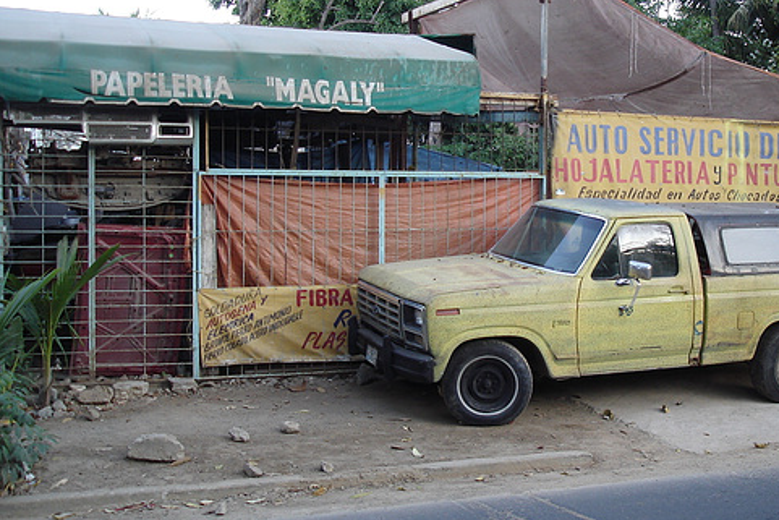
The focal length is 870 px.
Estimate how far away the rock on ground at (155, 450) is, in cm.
603.5
